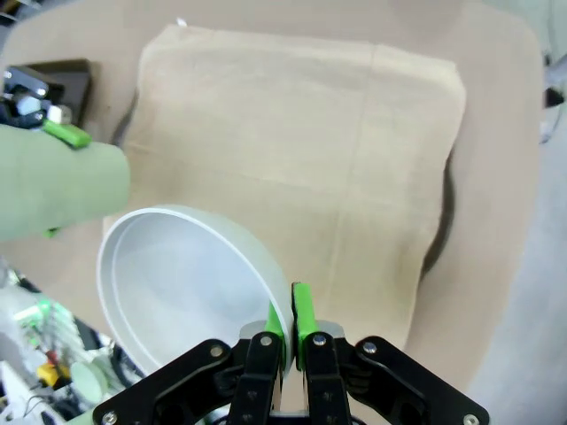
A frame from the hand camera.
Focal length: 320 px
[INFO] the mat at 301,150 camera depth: 344 millimeters
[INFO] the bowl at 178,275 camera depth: 171 millimeters
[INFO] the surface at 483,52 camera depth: 291 millimeters
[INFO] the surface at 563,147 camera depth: 976 millimeters
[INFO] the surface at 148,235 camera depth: 161 millimeters
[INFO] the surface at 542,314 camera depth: 1025 millimeters
